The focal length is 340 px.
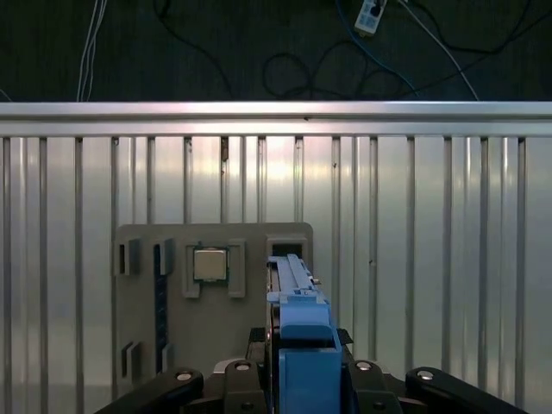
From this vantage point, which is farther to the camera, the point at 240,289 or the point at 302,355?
the point at 240,289

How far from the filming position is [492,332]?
0.365 meters

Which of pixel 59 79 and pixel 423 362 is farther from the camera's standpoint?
pixel 59 79

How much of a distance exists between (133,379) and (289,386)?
11.53 inches

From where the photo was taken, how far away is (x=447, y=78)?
3.941 feet

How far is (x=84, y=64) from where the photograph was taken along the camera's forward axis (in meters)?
1.213

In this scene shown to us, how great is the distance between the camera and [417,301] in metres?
0.366

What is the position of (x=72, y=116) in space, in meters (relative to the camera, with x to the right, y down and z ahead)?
(-0.220, -0.104, 0.368)

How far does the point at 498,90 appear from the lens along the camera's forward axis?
3.941 feet

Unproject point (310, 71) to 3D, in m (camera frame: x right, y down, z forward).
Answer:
(0.128, -0.496, 1.200)

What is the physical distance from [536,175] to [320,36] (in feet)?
3.356

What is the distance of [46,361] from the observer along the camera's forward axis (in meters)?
0.374

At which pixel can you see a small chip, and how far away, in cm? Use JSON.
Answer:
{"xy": [210, 264], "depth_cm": 34.8}

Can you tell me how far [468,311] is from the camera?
0.366 m

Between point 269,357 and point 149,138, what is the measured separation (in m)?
0.308

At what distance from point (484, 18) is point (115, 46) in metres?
1.319

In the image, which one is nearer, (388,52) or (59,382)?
(59,382)

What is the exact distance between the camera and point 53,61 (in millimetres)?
1217
